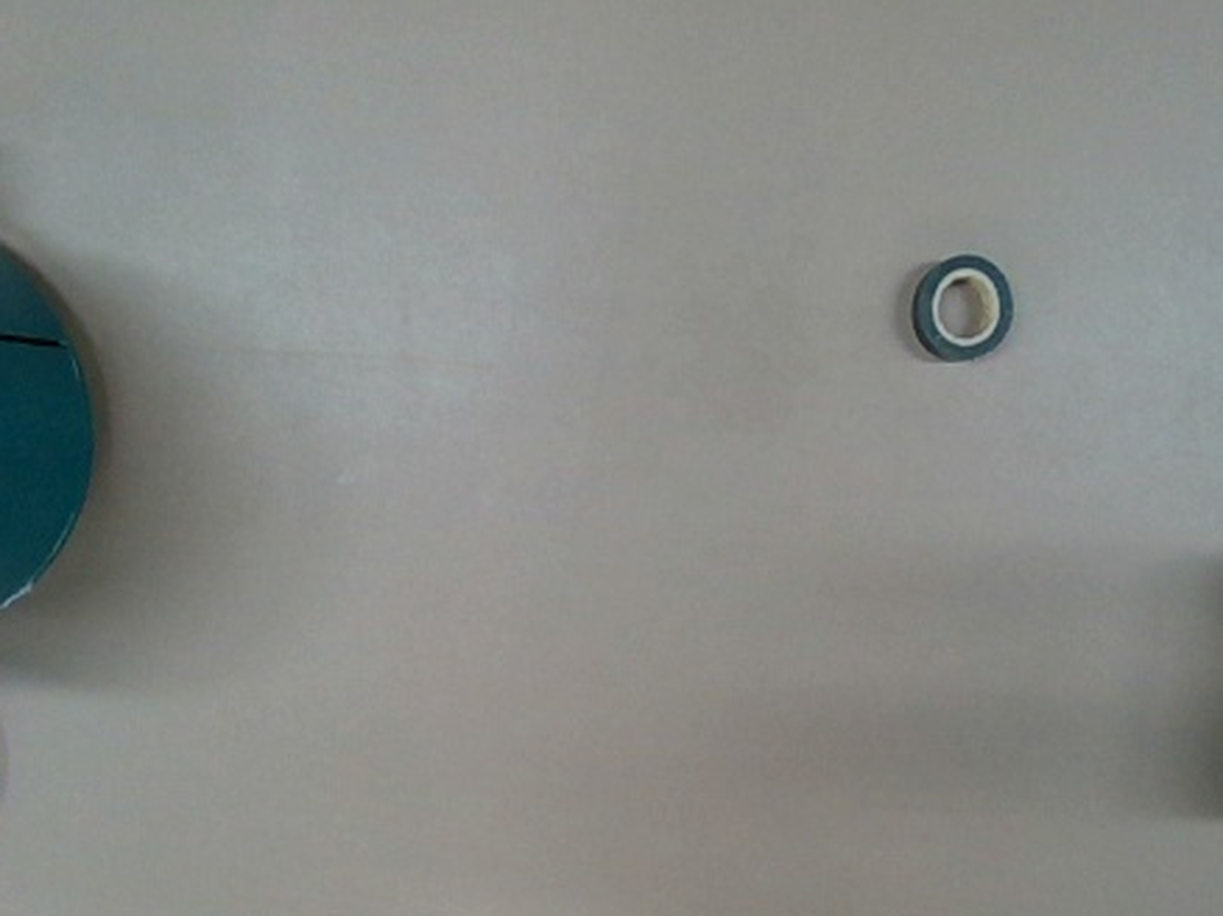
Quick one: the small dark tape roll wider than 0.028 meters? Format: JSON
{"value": true}

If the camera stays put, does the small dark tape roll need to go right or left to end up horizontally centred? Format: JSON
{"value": "left"}

